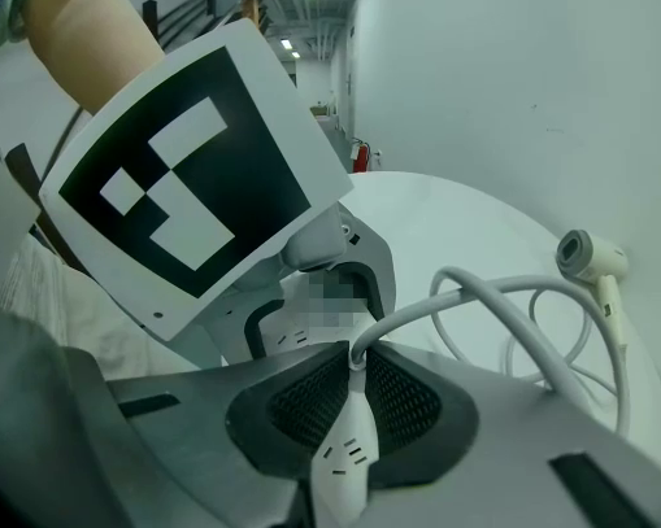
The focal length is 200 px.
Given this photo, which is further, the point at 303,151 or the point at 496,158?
the point at 496,158

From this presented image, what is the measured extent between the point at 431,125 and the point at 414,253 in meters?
0.77

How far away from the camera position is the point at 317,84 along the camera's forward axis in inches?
120.84

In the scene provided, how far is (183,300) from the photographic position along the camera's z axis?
0.219 feet

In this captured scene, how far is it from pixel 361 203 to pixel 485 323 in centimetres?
26.2

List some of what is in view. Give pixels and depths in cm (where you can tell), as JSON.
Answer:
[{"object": "plug", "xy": [357, 354], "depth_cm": 9.2}, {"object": "grey cord", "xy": [490, 288]}]

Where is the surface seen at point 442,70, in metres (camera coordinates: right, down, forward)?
(0.409, -0.744, 0.461)

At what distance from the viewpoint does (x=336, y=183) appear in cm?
7.1

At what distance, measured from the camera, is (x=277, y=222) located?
0.07 m

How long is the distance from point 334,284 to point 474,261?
0.642 feet

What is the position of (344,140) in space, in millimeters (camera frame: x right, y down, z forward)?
(193, -2042, 2856)

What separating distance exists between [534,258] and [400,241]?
22.3 centimetres

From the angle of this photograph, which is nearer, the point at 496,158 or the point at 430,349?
the point at 430,349

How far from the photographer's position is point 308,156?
0.198ft

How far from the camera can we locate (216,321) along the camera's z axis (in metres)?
0.12

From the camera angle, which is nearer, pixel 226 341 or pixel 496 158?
pixel 226 341

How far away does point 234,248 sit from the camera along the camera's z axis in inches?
2.58

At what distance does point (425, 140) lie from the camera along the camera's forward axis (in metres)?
0.72
